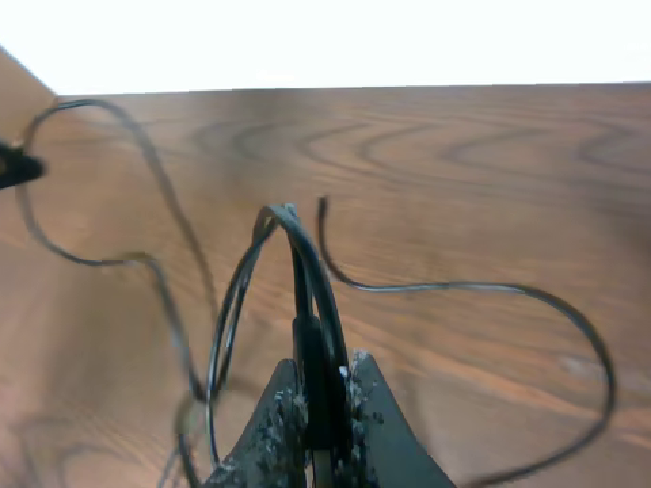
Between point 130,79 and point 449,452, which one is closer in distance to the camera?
point 449,452

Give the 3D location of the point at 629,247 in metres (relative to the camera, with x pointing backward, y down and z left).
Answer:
(-0.382, 0.003, -0.262)

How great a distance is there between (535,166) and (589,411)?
0.237 meters

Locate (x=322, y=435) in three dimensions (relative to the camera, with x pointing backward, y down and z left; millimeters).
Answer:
(-82, 36, 1)

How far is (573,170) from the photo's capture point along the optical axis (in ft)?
1.425

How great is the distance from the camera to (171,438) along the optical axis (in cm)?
46.1

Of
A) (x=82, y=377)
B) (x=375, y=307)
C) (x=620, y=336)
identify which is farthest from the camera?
(x=82, y=377)

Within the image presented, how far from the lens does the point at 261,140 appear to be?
63.6 centimetres

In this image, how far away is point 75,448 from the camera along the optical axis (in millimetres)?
502

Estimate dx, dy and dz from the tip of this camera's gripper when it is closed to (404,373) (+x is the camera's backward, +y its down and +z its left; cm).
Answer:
(-30.8, 8.4, -7.5)

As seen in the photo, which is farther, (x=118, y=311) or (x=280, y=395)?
(x=118, y=311)

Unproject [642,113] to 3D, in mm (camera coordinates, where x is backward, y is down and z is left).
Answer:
(-436, -129, -312)

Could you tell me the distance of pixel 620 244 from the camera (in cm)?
38.6

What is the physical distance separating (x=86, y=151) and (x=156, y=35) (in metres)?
0.283

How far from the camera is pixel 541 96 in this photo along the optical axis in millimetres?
488

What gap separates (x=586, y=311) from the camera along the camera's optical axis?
37.2 cm

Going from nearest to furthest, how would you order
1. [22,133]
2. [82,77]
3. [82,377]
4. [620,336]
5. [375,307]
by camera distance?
[620,336] → [375,307] → [82,377] → [82,77] → [22,133]

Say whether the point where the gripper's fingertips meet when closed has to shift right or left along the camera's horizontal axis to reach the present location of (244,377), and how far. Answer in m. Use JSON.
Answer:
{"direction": "left", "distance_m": 0.083}

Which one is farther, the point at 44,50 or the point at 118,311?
the point at 44,50

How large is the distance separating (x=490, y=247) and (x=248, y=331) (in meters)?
0.268

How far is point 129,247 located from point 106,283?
0.198 ft

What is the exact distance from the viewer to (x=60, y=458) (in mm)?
503

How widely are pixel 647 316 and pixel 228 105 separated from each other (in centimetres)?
61.5

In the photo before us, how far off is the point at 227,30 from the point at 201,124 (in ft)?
0.533

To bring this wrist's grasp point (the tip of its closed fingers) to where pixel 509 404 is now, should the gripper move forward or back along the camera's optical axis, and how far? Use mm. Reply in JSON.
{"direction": "forward", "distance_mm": 265}

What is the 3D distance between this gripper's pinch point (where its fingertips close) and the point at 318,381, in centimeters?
1.0

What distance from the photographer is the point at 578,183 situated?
0.427 metres
